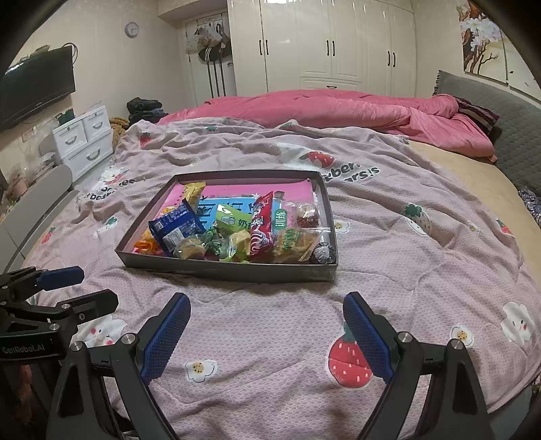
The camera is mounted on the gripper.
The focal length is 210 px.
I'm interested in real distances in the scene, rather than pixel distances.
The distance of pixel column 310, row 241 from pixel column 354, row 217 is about 12.0 centimetres.
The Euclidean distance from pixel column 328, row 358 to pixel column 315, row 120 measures 74.9 centimetres.
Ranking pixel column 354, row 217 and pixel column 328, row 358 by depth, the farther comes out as pixel column 354, row 217.
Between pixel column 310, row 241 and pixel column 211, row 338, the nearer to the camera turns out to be pixel column 211, row 338.
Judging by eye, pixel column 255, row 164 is 47.0 centimetres from the camera.
